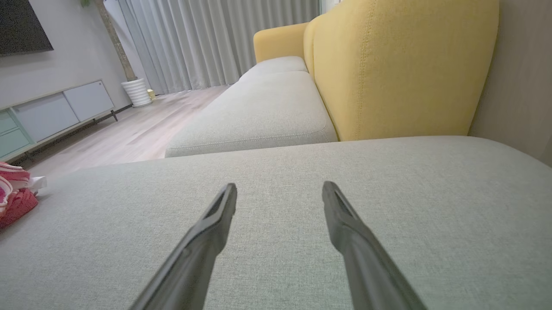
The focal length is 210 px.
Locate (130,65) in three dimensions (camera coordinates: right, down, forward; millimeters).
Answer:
(-2329, -1714, 3328)

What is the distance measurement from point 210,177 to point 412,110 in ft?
1.58

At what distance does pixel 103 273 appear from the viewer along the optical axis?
0.24 m

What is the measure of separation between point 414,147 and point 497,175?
0.416ft

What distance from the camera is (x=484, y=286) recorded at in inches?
6.94

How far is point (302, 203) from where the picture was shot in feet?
0.95

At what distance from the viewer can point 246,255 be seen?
234 mm

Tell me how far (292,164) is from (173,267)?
1.077 feet

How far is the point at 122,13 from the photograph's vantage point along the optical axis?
3.28m

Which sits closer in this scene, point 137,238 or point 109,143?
point 137,238

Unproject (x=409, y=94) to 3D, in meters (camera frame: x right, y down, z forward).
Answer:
(0.305, -0.179, 0.478)

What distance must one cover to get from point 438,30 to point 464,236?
0.42m

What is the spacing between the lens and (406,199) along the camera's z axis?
27.2 cm

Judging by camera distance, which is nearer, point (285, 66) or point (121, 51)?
point (285, 66)

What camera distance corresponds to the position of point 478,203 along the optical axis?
25.2 cm

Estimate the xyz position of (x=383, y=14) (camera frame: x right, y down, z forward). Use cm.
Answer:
(21.9, -32.3, 42.1)

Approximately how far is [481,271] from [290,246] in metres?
0.18

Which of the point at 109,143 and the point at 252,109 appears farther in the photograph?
the point at 109,143

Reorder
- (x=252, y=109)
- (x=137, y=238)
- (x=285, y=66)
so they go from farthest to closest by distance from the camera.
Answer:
(x=285, y=66)
(x=252, y=109)
(x=137, y=238)

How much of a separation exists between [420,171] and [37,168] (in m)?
2.58

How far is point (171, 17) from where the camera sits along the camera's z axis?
3.29m

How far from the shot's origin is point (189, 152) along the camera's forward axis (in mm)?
665

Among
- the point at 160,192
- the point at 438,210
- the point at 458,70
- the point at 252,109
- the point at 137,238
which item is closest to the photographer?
the point at 438,210
